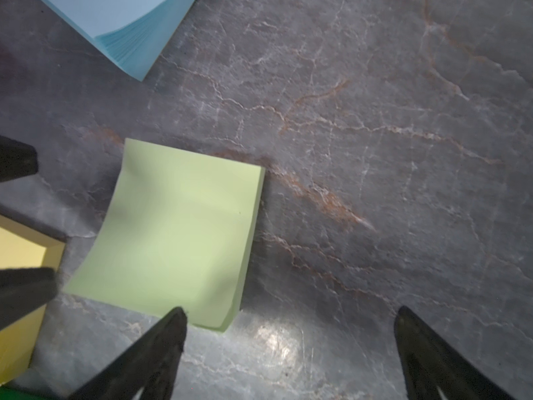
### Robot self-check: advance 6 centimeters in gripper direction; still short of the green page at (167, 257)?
no

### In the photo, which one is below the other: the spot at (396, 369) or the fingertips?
the spot at (396, 369)

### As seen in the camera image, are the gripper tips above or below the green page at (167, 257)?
below

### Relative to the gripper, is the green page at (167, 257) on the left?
yes

